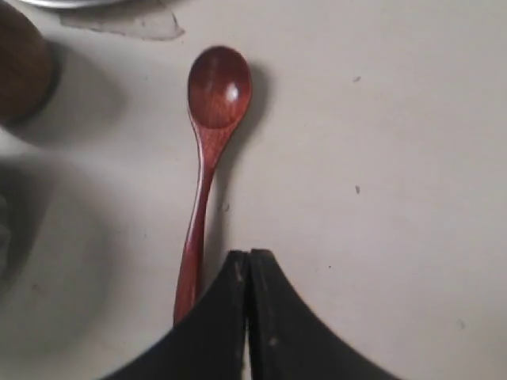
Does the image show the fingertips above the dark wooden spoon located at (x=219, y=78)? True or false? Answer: False.
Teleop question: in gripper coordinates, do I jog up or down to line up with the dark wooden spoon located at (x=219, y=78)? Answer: Up.
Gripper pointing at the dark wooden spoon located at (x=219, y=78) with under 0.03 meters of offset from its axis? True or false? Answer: False.
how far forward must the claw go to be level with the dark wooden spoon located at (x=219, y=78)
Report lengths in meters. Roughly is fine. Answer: About 0.13 meters.
